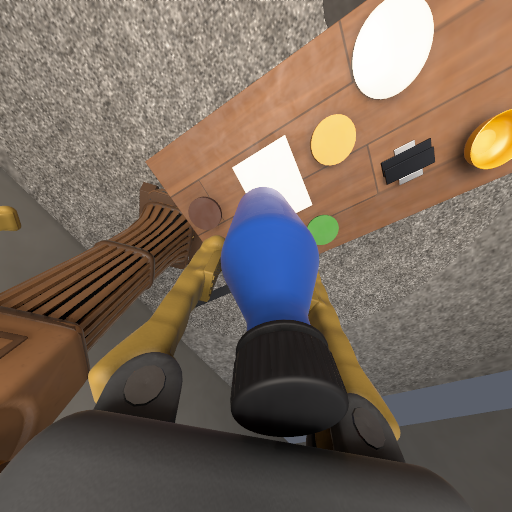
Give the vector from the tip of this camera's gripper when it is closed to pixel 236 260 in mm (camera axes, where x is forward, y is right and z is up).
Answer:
(-54, -11, 6)

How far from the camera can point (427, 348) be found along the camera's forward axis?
2.003 meters

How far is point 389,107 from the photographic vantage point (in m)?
0.438

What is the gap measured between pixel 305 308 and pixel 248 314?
2.0cm

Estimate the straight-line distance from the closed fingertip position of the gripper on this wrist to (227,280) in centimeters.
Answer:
4.9

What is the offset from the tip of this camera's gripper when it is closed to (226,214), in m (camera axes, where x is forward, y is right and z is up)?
(0.438, -0.095, 0.138)

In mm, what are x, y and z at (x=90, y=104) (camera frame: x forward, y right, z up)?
(1100, -999, 915)

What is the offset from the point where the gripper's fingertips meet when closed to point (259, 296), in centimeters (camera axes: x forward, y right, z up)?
(-7.2, -0.1, -0.6)

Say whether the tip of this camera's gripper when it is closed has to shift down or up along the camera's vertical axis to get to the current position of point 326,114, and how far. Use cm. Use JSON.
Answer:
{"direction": "up", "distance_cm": 35.6}

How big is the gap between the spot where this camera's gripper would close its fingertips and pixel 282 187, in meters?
0.444

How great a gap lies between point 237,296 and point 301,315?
0.094 ft

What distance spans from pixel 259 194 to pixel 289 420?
0.135 meters

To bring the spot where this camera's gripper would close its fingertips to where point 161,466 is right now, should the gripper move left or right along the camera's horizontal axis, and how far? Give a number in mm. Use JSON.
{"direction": "left", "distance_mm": 17}

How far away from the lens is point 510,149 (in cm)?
44.4

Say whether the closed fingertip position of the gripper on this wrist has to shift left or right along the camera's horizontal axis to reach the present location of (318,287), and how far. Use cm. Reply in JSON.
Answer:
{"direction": "right", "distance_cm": 3.7}

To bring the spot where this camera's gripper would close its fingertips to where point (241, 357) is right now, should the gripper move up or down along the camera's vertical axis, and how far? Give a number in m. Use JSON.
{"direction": "down", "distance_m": 0.018}

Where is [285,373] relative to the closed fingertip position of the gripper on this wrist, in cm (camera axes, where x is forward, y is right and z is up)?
(-9.8, 0.4, -1.6)

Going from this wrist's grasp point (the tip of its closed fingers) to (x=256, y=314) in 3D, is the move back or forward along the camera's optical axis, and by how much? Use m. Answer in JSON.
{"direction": "back", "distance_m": 0.076}

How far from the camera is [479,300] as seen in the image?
1.678 metres

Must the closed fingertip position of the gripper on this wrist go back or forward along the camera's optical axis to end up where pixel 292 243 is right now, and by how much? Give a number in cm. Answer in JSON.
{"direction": "back", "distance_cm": 5.6}
